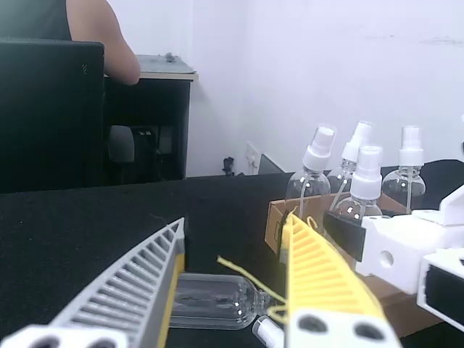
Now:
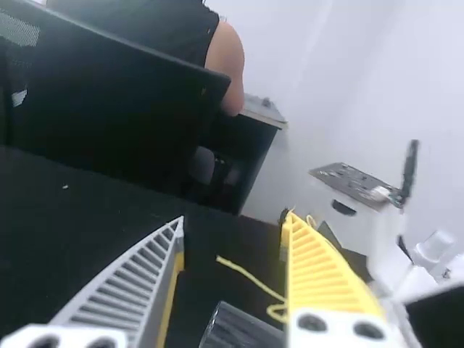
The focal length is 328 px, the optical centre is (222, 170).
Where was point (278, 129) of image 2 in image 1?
[191, 81]
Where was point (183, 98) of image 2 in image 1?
[63, 81]
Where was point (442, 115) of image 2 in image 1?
[328, 18]
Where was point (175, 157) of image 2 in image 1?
[83, 146]
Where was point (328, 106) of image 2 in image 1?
[230, 43]
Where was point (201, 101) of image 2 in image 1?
[84, 78]
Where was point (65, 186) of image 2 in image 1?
out of view
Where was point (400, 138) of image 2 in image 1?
[300, 53]
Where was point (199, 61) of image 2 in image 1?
[62, 35]
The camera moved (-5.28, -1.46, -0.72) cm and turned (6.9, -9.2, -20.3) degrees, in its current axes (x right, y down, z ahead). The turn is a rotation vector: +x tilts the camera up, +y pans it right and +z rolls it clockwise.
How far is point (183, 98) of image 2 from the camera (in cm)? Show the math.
Match in image 1: (63, 81)
Lens distortion: small
Corrected for the turn = (63, 81) rotated by (-6.9, 9.2, 20.3) degrees = (157, 89)
Disparity in x = 157 − 183 = -26 px
Pixels from centre = 157 − 222 = -65 px
Depth = (focal length × move right − pixels from centre × move ahead) / disparity = (328 × (-5.28) − (-65) × (-0.72)) / (-26) = (-1731.84 − 46.8) / (-26) = -1778.64 / (-26) = 68.4 cm
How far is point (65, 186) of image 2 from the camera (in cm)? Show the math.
Match in image 1: out of view, so can't triangulate
Estimated depth ≈ 42.6 cm
